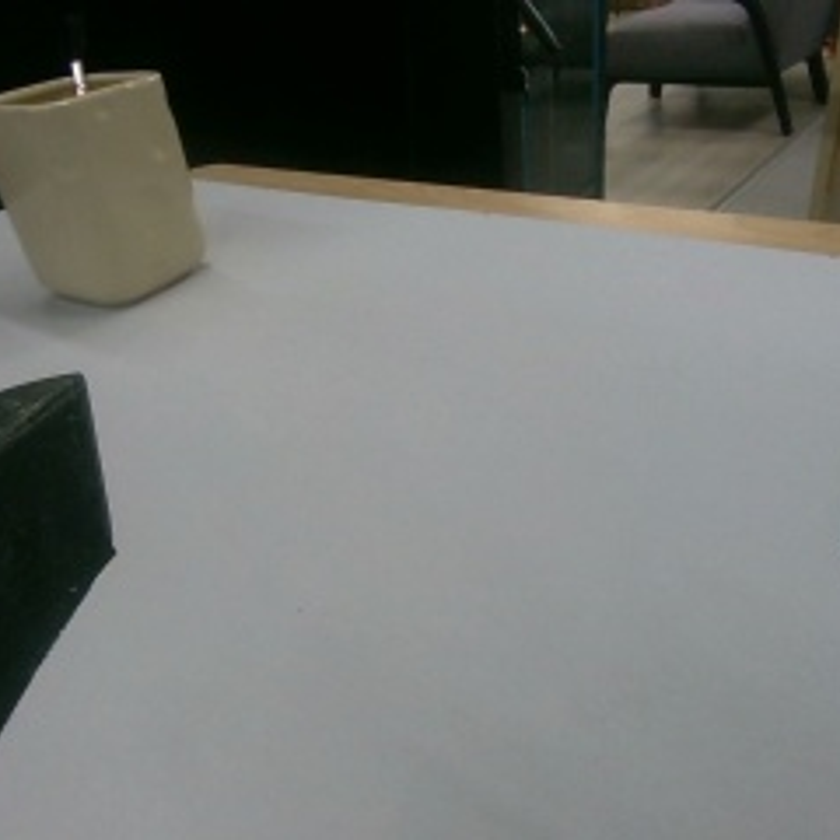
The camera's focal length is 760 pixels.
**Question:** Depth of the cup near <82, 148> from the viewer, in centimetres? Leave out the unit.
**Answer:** 37.2

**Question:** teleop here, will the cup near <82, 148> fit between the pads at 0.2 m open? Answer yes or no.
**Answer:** yes

